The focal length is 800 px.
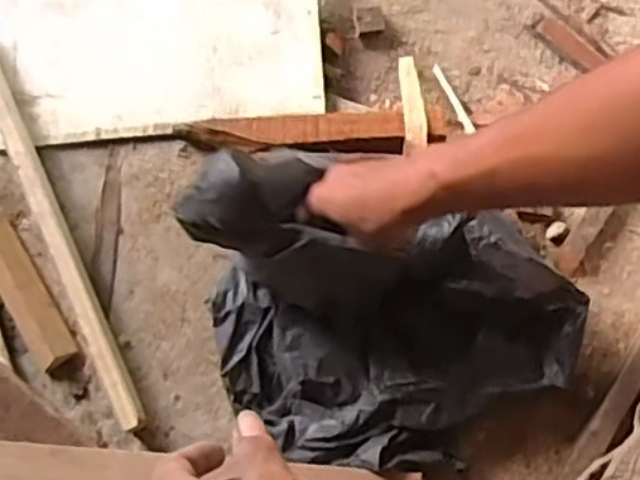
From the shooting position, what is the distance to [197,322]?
74.0cm

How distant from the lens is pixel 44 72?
82.8cm

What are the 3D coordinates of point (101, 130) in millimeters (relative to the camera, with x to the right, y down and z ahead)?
(-217, -109, 800)

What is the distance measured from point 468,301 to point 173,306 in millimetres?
273

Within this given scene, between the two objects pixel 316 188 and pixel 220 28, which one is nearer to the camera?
pixel 316 188

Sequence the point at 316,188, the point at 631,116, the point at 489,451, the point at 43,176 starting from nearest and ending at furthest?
1. the point at 631,116
2. the point at 316,188
3. the point at 489,451
4. the point at 43,176

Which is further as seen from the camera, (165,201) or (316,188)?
(165,201)

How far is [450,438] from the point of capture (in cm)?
65.9

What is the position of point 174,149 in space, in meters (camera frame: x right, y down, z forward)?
(-0.144, -0.090, 0.797)

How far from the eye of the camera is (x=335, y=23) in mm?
844

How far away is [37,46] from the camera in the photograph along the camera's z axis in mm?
837

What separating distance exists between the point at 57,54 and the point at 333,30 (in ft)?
0.944

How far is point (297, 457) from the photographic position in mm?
683

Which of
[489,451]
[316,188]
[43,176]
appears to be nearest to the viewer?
[316,188]

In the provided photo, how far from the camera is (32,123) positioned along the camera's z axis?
0.815m

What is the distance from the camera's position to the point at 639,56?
1.267 ft

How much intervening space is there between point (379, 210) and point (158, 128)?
12.39 inches

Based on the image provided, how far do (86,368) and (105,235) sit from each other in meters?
0.127

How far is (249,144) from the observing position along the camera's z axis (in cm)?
76.7

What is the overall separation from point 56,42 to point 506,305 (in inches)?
20.92

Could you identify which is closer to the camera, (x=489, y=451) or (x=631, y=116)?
(x=631, y=116)

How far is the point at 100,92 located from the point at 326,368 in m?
0.367

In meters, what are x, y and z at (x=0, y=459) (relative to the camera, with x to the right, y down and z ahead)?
(-0.267, 0.184, 0.684)
